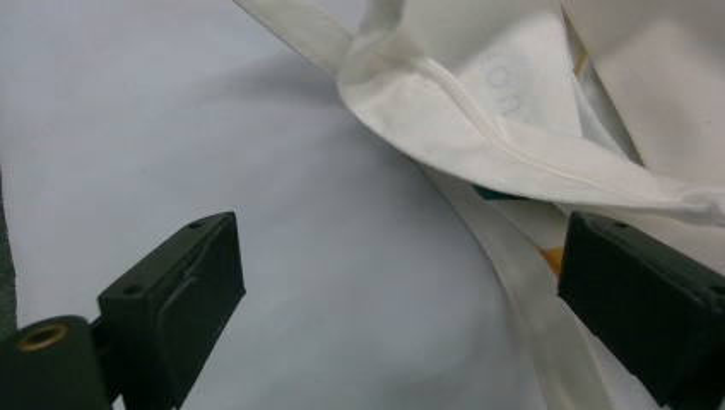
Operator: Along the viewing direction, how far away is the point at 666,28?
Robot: 180 millimetres
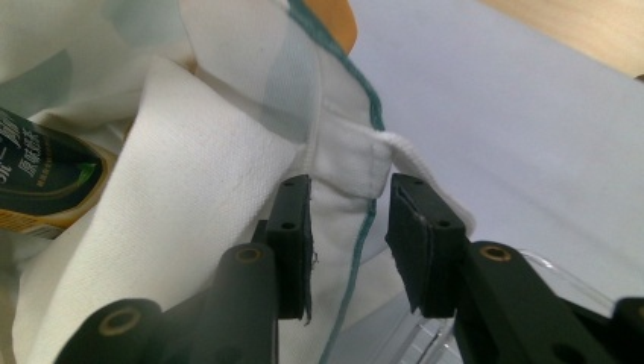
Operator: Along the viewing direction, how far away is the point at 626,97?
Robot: 208 millimetres
